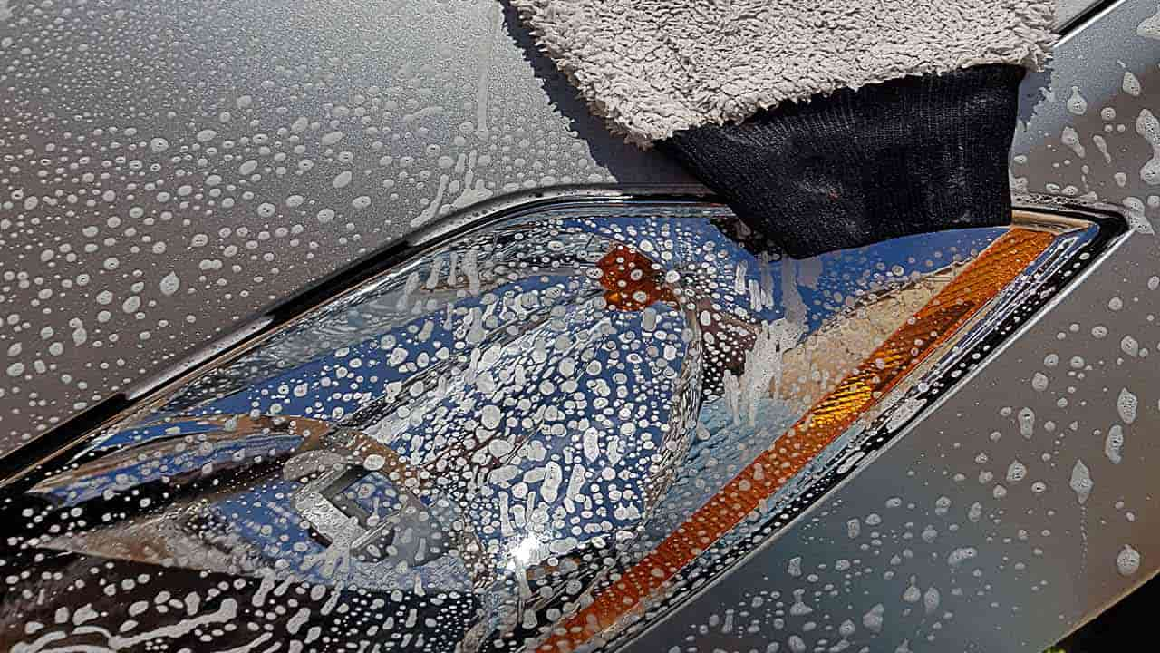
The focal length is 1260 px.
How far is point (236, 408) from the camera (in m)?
0.377
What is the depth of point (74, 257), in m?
0.387
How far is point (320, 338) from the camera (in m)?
0.388
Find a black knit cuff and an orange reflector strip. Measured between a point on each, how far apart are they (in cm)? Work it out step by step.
Black knit cuff: at (866, 160), depth ≈ 42.4 cm
Orange reflector strip: at (811, 433), depth ≈ 40.3 cm
Offset across the image ≈ 9.3 cm
Depth offset = 42.4 − 40.3 = 2.1 cm
Total distance = √(offset across the image² + depth offset²) = √(9.3² + 2.1²) = 9.5 cm
